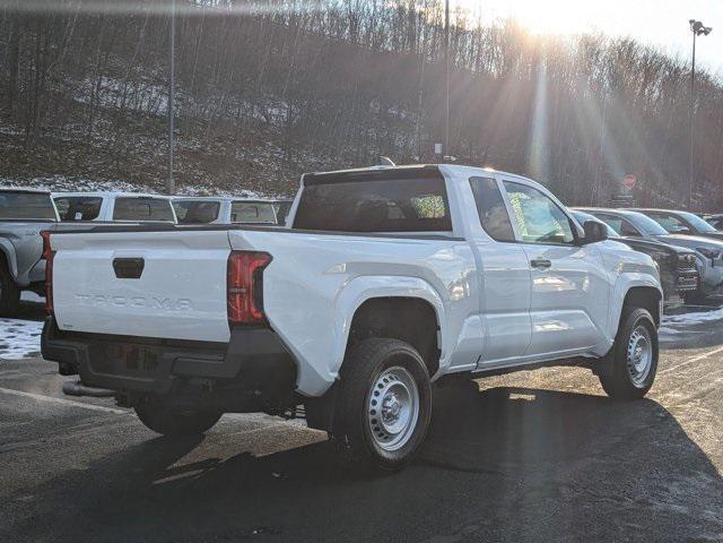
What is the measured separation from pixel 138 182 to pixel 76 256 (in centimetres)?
2863

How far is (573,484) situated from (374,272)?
5.47 ft

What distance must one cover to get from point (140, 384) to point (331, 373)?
1026mm

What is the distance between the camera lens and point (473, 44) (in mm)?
58062

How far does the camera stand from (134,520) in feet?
12.8

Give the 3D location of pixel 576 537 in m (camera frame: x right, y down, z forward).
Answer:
(1.02, 1.26, 3.74)

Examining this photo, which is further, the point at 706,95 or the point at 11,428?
the point at 706,95

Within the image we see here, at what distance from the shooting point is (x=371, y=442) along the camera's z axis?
4.53 m

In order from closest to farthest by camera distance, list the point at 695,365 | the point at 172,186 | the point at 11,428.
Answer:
1. the point at 11,428
2. the point at 695,365
3. the point at 172,186

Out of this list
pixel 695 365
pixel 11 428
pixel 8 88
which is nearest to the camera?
pixel 11 428

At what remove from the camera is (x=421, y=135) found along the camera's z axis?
5303 centimetres

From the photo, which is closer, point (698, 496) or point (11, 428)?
point (698, 496)

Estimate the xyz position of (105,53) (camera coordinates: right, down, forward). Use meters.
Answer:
(-12.54, -10.66, 38.88)

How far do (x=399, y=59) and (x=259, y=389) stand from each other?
51.3 meters

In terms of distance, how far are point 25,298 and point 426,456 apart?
35.7 ft

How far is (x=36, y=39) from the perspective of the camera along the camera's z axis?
32.0 meters

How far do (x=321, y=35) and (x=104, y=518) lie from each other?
4822cm

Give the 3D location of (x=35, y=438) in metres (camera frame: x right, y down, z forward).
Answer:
(-2.24, 1.15, 5.45)

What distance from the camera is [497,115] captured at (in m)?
57.2

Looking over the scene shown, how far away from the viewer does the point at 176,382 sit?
413 centimetres

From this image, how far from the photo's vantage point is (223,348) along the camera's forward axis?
4141 mm

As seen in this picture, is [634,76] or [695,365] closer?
[695,365]

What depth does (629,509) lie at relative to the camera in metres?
4.14
